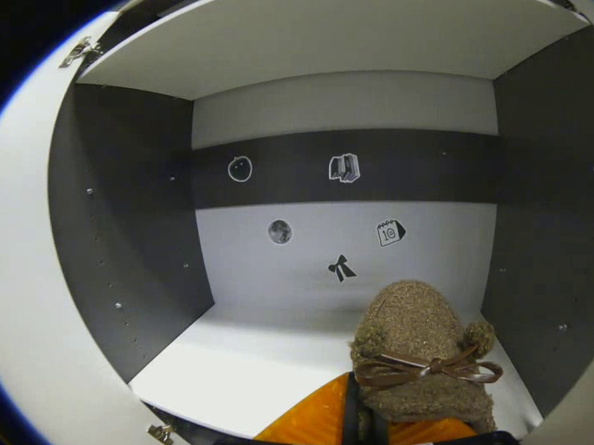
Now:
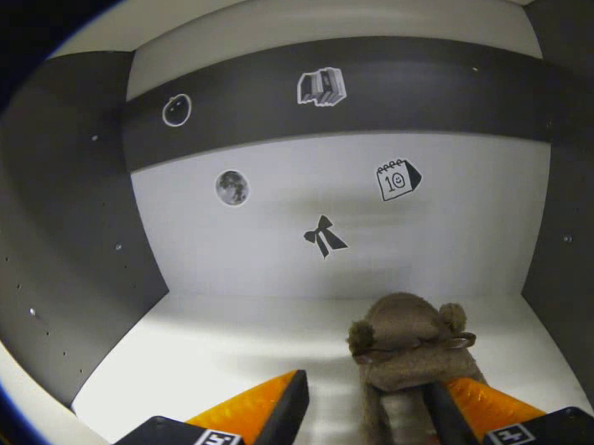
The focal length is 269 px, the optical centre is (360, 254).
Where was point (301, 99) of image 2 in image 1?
[331, 175]
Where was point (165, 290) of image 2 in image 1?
[212, 302]
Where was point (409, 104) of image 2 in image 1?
[400, 182]
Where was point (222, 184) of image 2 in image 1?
[273, 229]
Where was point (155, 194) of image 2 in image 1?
[220, 229]
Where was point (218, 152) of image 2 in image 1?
[271, 206]
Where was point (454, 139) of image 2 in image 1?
[428, 205]
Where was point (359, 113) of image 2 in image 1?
[367, 187]
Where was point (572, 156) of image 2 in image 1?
[512, 210]
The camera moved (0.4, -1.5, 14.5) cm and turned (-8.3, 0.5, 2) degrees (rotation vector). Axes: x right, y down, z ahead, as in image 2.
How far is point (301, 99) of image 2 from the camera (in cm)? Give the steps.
In image 1: (331, 175)
Lens distortion: too large to triangulate
Depth by eye: about 21.5 cm
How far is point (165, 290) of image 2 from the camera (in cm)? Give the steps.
In image 1: (212, 302)
Lens distortion: too large to triangulate
Depth by eye: about 33.4 cm
